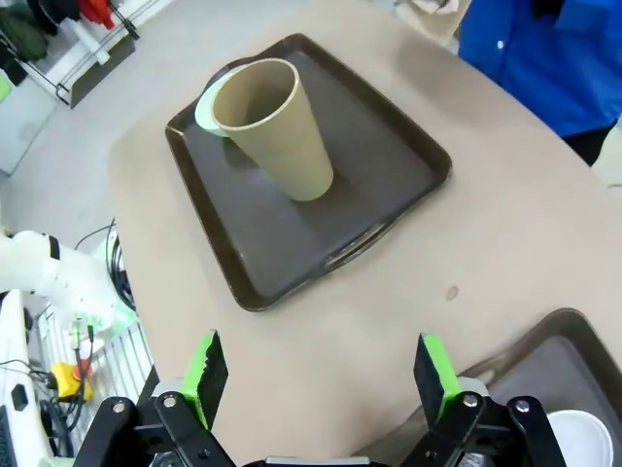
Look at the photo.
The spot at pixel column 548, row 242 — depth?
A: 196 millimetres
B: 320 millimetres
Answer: B
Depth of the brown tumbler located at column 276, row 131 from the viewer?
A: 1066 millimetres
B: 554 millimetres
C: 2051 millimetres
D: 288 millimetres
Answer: D
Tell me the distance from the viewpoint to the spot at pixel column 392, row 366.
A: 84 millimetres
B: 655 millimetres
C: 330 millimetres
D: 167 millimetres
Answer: C
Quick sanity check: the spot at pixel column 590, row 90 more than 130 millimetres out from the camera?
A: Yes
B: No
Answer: A
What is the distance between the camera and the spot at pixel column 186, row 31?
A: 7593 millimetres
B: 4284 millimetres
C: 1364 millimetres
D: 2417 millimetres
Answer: D
